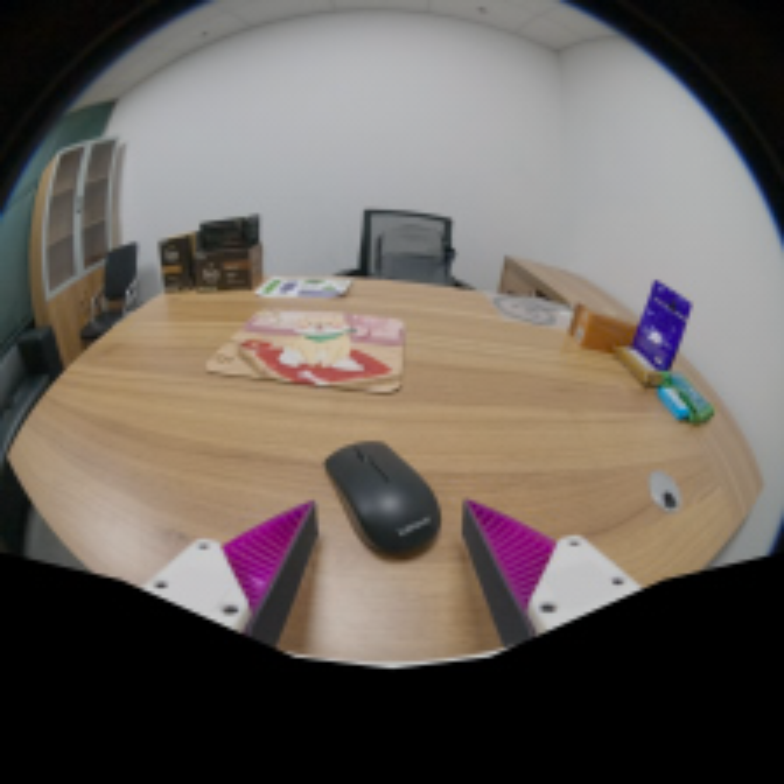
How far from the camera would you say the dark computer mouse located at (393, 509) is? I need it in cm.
19.7 centimeters.
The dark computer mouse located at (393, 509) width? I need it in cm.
5.8 centimeters.
